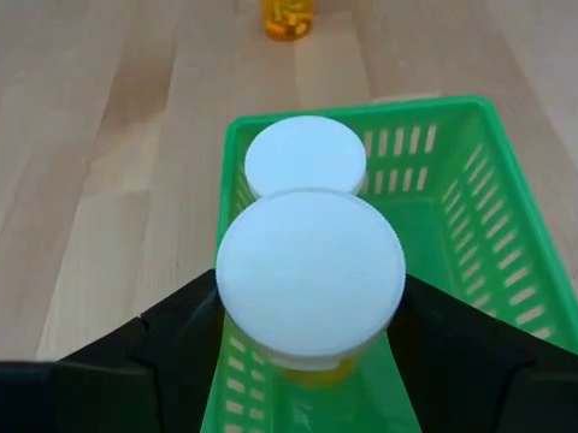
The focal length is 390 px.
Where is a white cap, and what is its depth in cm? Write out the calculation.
Pixel: (310, 266)
Edges: (248, 207), (374, 337)
Apparent size = √((374 - 248)² + (337 - 207)²) = 181 px
Physical size ≈ 4.5 cm
Depth = focal length · physical size / apparent size = 390 · 4.5 / 181 = 9.7 cm
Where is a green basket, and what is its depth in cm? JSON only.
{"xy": [446, 188], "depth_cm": 19.1}
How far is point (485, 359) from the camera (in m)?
0.06
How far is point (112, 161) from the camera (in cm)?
25.5
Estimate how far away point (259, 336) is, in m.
0.09
